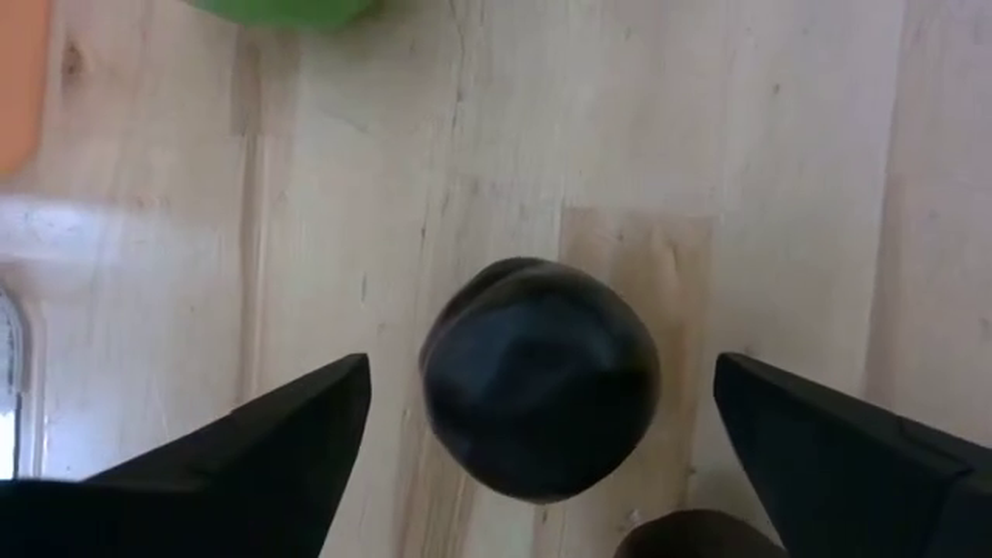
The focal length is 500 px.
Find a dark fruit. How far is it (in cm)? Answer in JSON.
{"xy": [538, 357], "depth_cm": 10.0}
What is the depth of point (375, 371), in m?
0.157
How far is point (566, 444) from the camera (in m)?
0.099
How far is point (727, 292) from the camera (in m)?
0.142
